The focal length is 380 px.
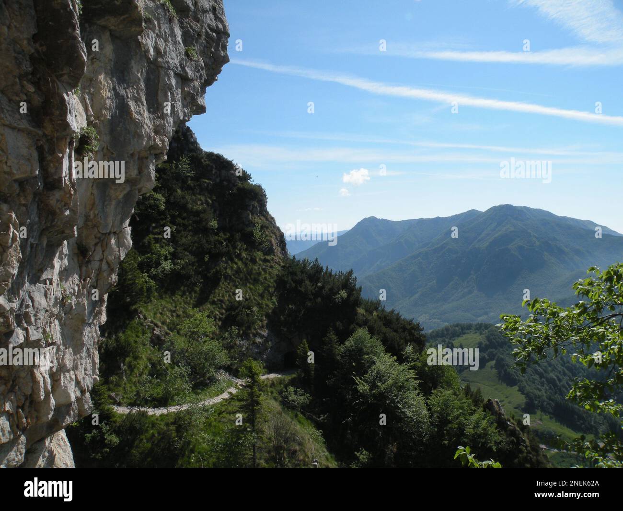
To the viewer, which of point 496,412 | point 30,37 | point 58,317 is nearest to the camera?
point 30,37

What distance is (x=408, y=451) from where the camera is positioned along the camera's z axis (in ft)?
98.3

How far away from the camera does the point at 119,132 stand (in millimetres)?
16219

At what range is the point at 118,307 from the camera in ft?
101

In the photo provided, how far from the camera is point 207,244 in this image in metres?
41.2

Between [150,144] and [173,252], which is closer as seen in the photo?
[150,144]

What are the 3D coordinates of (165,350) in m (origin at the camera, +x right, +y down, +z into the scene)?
(-11.62, 7.57, 29.95)

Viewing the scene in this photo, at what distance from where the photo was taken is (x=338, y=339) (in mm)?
39719

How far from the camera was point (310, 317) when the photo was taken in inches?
1639

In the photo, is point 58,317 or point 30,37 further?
point 58,317

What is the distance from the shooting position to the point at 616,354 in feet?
24.3

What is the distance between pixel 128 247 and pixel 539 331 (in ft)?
63.1

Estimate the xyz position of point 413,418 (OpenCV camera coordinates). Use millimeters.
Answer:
(8211, 13037, 30281)

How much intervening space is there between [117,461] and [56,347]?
460 inches

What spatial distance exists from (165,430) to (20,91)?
68.4 feet

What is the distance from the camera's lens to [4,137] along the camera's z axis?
10.2 meters

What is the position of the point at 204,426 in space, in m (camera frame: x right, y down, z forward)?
(-7.20, 11.55, 25.48)

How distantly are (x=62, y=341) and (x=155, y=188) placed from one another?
29.7 m

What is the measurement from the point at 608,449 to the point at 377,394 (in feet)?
80.9

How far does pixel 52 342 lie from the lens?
47.4 feet

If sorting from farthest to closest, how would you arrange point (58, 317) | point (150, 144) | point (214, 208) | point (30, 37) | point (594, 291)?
point (214, 208) → point (150, 144) → point (58, 317) → point (30, 37) → point (594, 291)

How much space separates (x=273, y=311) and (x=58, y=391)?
2675cm

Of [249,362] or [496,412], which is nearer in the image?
[249,362]
